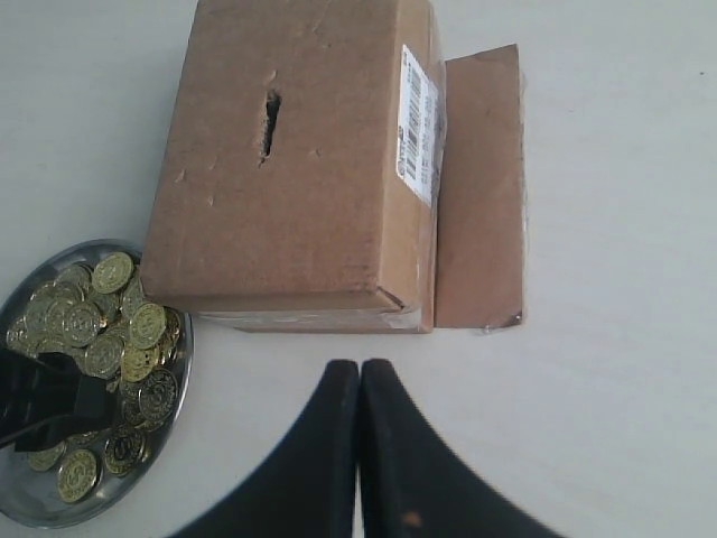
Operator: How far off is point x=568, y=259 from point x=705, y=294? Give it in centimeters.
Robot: about 6.8 cm
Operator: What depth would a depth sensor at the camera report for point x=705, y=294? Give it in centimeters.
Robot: about 28.6 cm
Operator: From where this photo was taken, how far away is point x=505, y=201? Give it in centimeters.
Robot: about 33.7 cm
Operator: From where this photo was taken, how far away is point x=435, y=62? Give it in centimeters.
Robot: about 33.0 cm
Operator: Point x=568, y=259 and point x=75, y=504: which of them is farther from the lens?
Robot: point x=75, y=504
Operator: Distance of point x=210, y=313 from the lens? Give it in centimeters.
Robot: about 30.4 cm
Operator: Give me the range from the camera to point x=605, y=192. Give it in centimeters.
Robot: about 32.2 cm
